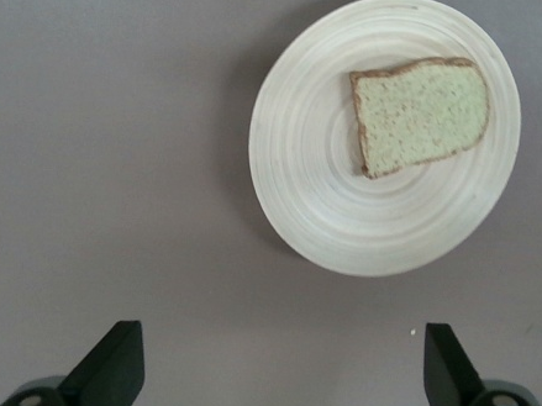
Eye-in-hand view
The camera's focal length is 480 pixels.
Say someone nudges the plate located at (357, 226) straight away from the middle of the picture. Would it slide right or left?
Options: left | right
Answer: right
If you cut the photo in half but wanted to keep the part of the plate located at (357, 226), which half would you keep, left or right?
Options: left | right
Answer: right
